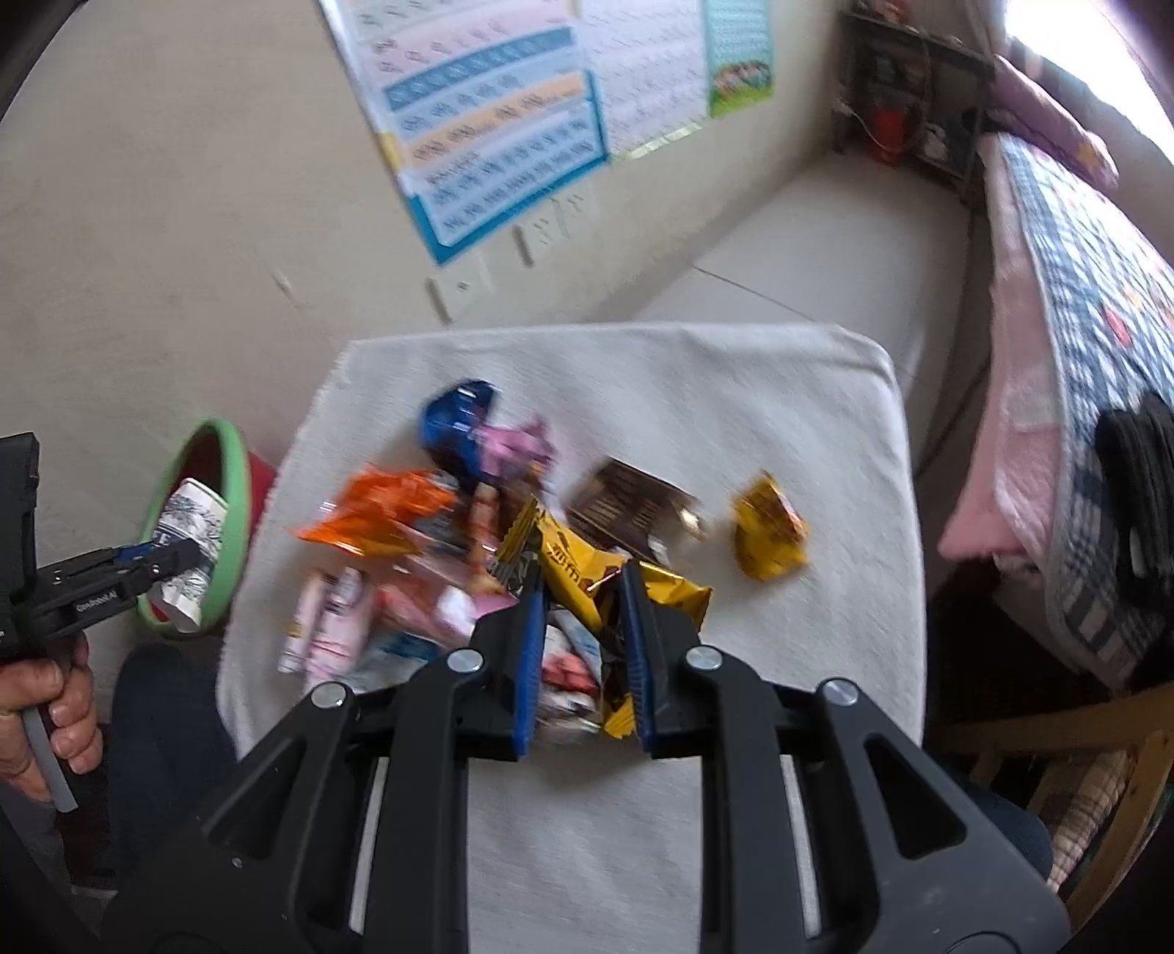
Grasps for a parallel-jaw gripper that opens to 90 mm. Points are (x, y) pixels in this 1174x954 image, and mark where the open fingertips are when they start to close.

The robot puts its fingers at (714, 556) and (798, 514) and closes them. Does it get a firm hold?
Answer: Yes

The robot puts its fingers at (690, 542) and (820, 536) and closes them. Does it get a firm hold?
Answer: No

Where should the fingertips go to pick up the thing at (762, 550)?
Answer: [[712, 557], [812, 527]]

